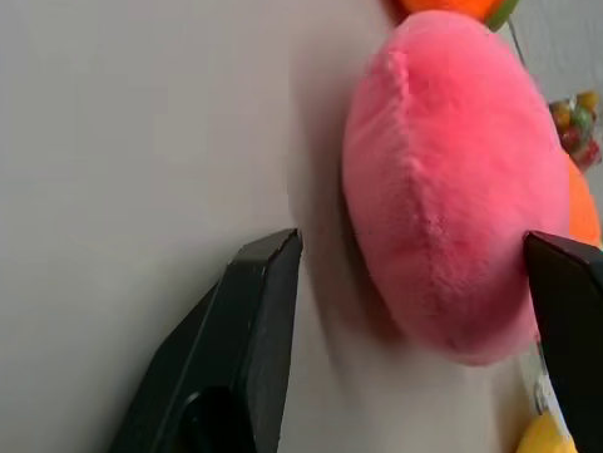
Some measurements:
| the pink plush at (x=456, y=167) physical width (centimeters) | 5.5 |
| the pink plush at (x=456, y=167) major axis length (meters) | 0.079 |
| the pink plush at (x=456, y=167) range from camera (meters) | 0.101 |
